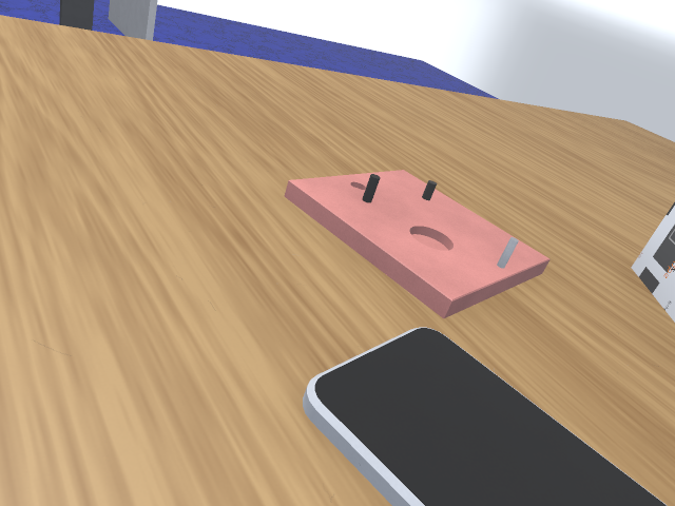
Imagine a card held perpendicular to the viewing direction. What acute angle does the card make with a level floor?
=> 62 deg
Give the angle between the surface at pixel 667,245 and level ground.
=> 90 deg
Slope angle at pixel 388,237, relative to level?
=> 0 deg
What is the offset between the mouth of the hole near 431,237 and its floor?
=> 0.5 cm
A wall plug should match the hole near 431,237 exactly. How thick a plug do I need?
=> 2.3 cm
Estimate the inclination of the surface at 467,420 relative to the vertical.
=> 90 deg
